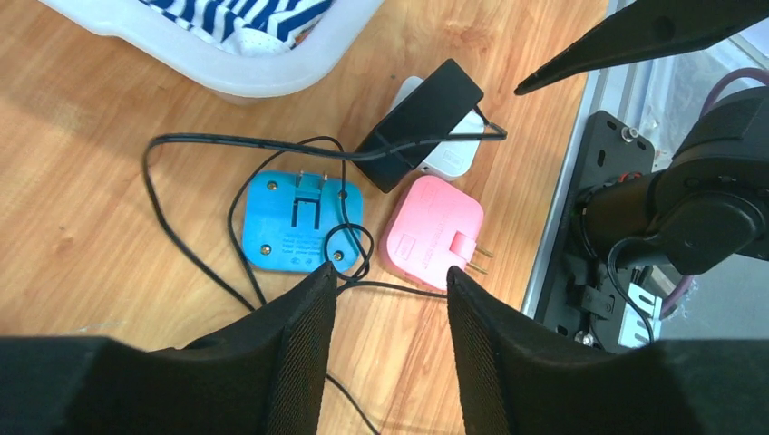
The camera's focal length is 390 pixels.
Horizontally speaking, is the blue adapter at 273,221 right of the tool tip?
No.
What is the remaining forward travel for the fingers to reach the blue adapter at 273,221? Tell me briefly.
0.054 m from the fingertips.
